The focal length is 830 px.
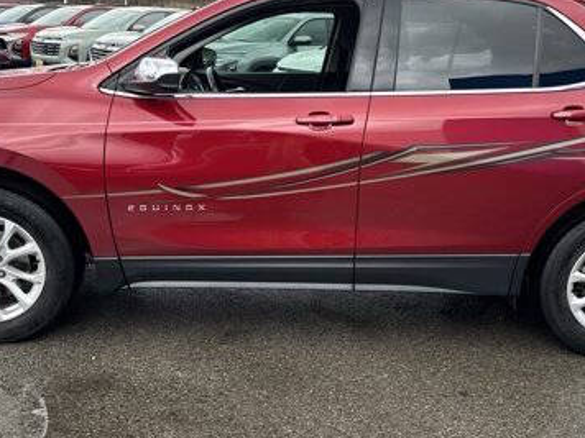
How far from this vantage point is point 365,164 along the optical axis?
3953 millimetres

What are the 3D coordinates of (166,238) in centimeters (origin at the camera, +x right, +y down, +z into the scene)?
(-61, 10, 407)

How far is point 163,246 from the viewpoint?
4.08 m

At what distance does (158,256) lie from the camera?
410 cm

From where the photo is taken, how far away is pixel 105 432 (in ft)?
11.1

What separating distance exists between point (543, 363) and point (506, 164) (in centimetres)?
103

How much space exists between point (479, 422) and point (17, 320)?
7.49 ft

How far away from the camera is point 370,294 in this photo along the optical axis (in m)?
5.14

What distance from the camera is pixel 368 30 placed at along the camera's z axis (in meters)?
4.07

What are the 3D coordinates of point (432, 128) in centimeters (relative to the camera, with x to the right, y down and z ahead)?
(67, -43, 392)

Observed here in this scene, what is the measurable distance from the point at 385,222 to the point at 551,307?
3.18ft

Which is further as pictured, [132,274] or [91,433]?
[132,274]

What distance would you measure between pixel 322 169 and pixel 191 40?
0.93 m

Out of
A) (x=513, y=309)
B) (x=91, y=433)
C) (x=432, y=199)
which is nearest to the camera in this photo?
(x=91, y=433)

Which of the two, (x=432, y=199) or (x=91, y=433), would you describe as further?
(x=432, y=199)

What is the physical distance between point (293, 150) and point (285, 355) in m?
1.03

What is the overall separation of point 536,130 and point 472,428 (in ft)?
4.72

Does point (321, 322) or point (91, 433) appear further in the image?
point (321, 322)

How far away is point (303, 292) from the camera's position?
5122mm

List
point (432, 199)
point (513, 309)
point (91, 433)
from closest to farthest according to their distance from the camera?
point (91, 433) < point (432, 199) < point (513, 309)

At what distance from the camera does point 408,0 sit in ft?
13.4

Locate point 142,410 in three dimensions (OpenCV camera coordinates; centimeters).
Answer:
(-64, 82, 357)

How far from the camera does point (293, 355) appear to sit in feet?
13.7
